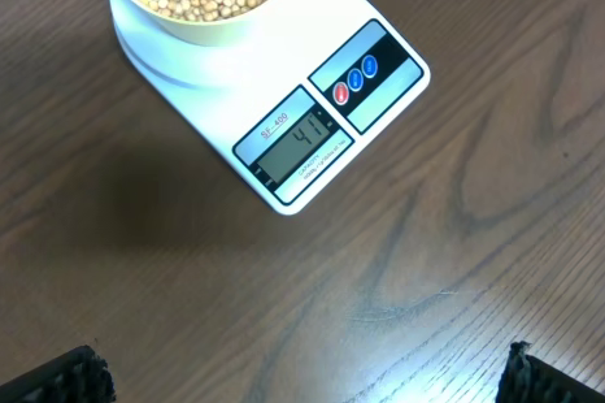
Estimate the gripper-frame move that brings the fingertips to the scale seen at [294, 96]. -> 0.9 cm to the left, then 2.6 cm up, then 23.2 cm forward
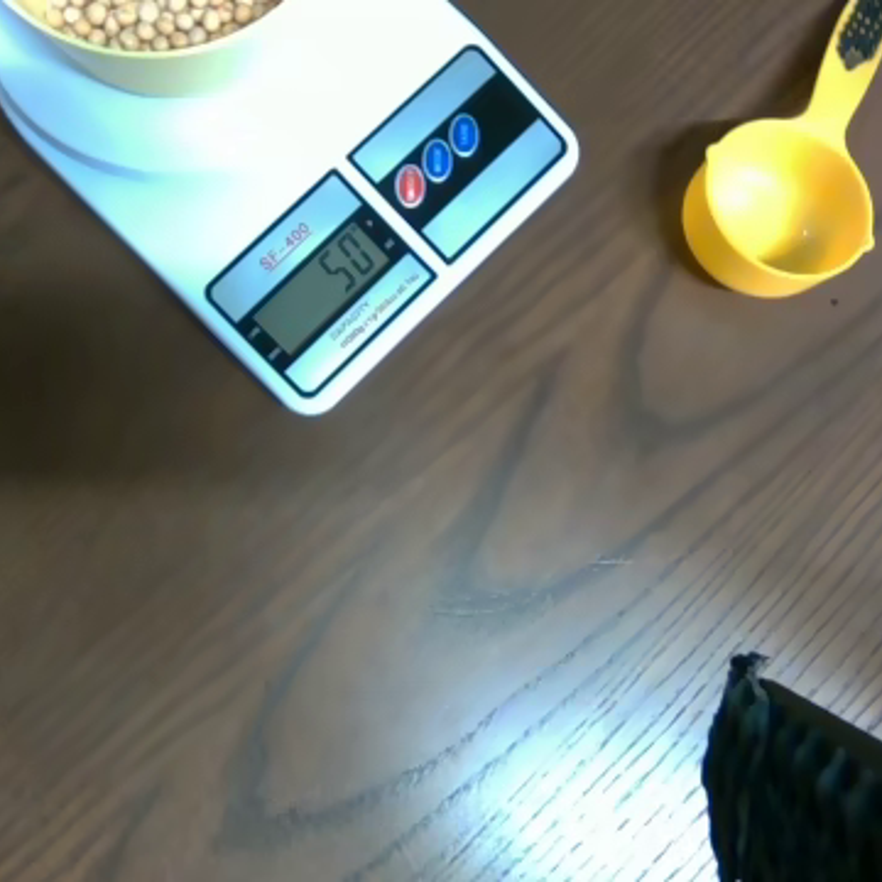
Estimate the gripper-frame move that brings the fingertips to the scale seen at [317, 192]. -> 1.1 cm to the left, then 2.6 cm up, then 23.2 cm forward
